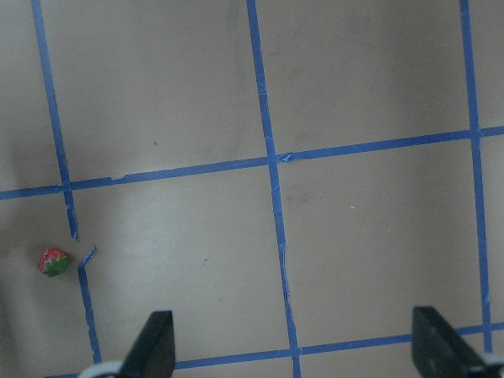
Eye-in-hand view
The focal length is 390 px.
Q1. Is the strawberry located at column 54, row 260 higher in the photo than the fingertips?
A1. yes

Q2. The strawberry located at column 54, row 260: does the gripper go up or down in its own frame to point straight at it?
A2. down

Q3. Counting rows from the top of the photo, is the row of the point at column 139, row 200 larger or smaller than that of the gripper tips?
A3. smaller

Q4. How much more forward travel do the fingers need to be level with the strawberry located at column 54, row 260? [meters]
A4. roughly 0.269 m

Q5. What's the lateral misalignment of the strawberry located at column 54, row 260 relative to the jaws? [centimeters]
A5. left 24.6 cm

